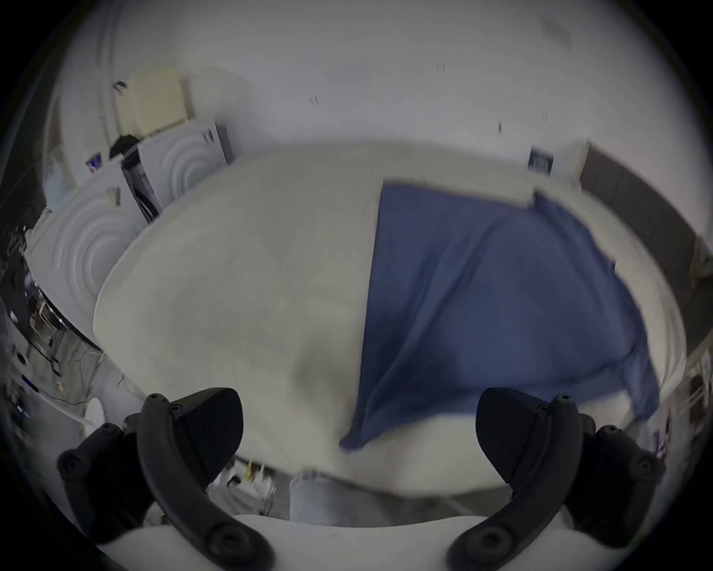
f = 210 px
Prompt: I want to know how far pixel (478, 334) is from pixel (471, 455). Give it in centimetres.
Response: 13.5 centimetres.

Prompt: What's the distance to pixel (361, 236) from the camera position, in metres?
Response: 0.339 metres.

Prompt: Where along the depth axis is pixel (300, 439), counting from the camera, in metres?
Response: 0.159 metres.

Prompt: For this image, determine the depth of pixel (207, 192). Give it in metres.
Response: 0.580 metres.

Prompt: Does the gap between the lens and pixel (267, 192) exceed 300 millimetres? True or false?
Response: True.

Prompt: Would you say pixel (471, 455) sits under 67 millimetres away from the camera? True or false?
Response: False.

